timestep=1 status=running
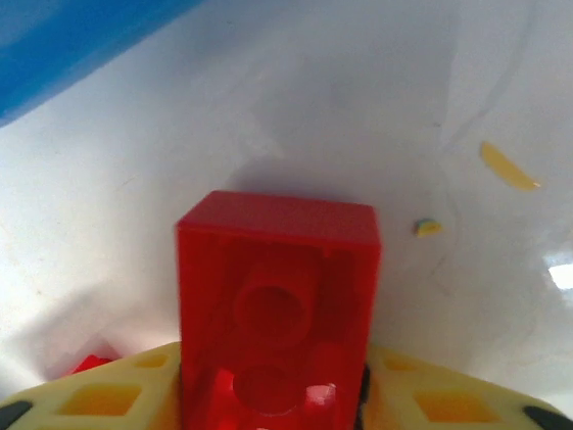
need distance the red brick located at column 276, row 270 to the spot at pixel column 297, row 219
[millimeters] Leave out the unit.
10

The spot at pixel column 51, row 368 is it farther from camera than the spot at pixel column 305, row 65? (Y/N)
Y

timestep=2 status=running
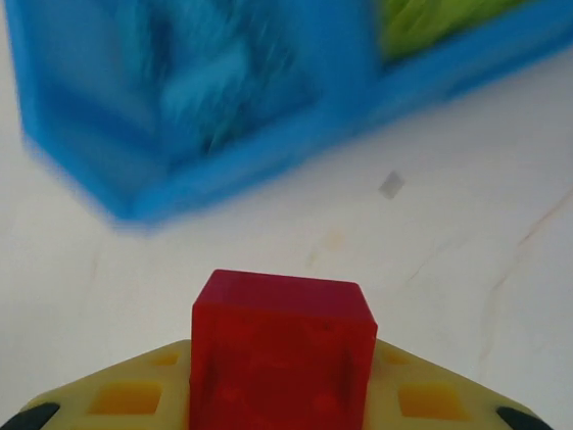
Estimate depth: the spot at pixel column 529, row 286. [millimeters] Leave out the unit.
216

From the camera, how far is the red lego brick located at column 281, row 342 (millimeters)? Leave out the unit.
65

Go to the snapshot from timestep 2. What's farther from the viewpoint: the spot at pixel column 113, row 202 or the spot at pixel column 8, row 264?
spot at pixel column 8, row 264

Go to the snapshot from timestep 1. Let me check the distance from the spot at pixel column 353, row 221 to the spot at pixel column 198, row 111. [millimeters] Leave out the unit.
38

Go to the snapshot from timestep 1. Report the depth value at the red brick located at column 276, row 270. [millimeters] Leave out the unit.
66

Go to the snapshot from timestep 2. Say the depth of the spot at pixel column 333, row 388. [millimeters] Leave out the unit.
68

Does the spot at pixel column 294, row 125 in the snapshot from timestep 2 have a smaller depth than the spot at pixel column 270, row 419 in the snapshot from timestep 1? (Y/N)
N

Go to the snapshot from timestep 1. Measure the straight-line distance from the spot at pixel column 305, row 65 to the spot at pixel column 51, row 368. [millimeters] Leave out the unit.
109

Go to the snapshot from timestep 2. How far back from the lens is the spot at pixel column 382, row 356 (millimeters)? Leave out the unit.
82

